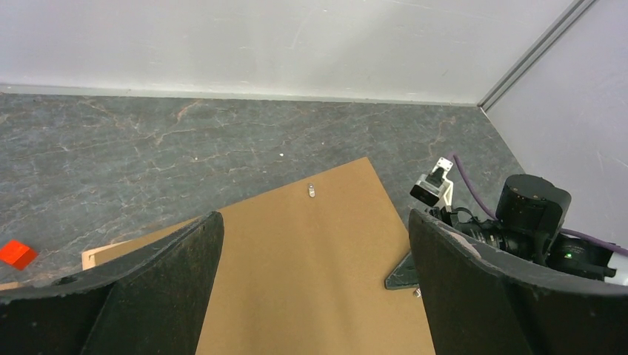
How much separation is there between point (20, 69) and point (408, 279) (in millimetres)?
711

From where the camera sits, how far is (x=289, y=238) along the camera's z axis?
44.9 centimetres

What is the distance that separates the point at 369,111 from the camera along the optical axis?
0.775 meters

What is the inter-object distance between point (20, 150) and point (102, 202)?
0.503 feet

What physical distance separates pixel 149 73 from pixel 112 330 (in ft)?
2.125

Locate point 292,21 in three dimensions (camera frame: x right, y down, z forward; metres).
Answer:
(-0.050, -0.293, 0.591)

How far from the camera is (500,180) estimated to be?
2.546ft

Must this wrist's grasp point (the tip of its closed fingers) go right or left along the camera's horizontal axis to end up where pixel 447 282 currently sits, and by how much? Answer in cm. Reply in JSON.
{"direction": "right", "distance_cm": 4.4}

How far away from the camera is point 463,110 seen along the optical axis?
894 millimetres

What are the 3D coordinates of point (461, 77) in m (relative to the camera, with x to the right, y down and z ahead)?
(0.373, -0.268, 0.838)

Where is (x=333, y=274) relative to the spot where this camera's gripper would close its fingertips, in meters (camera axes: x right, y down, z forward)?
(0.021, 0.109, 0.279)

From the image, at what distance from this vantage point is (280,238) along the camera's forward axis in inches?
17.65

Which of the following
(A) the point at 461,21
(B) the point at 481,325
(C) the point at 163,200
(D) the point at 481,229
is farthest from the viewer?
(A) the point at 461,21

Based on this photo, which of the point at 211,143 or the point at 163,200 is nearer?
the point at 163,200

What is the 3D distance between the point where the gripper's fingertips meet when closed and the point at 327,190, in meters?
0.336

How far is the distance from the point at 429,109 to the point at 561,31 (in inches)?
13.46

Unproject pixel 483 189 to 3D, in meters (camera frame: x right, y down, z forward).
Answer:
(0.383, 0.025, 0.740)

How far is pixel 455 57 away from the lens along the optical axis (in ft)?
2.539

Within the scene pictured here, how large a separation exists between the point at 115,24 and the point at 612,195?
102.7 cm

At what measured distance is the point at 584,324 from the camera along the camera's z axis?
0.052 m

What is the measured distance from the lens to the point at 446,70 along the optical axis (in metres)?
0.806

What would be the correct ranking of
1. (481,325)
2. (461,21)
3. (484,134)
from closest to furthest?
(481,325), (461,21), (484,134)

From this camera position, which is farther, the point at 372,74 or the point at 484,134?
the point at 484,134

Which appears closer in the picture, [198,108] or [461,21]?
[198,108]

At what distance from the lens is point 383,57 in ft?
2.353

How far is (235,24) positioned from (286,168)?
0.274m

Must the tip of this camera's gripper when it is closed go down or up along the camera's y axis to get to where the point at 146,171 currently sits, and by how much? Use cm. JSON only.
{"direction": "up", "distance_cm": 3.1}
